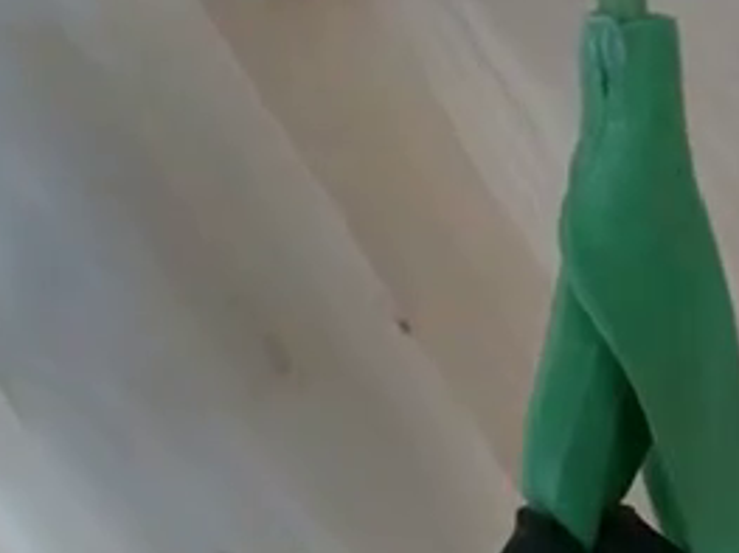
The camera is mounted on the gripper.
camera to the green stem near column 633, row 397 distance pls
From the lens, the green stem near column 633, row 397 is about 9.6cm away.
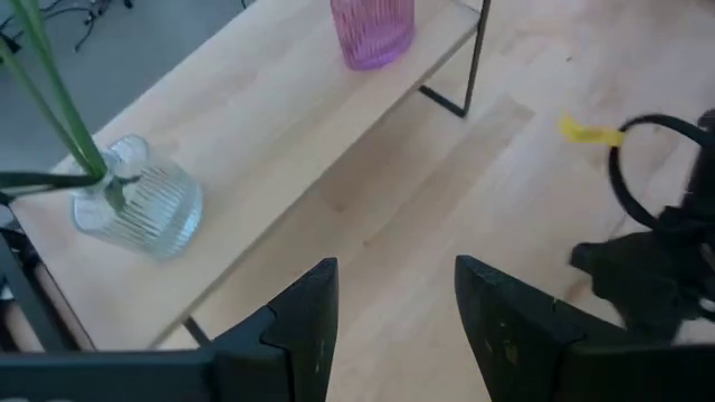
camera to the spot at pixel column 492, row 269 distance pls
From the lens, the spot at pixel column 492, row 269 is about 9.3cm away.
